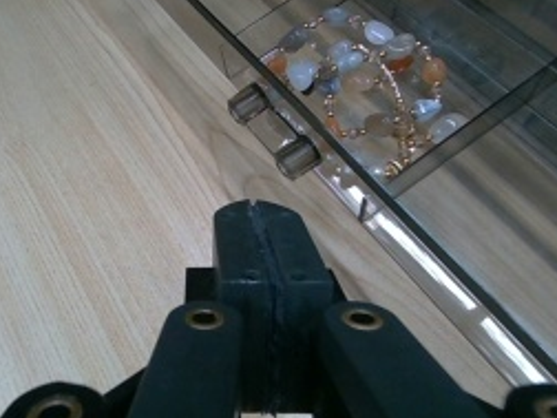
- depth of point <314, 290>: 2.9in
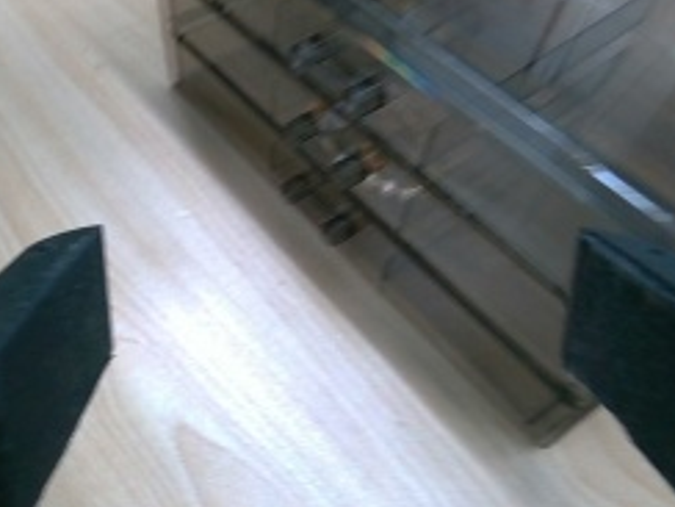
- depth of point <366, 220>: 8.8in
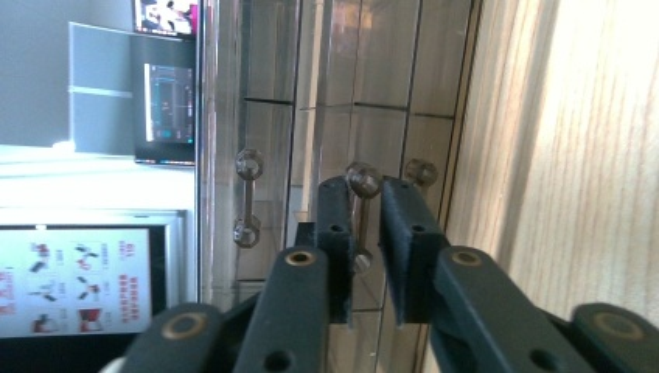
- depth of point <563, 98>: 3.9in
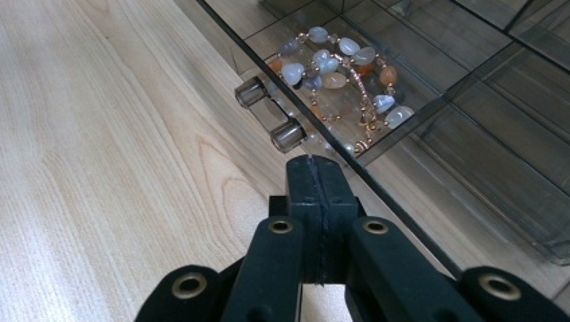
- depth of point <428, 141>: 6.3in
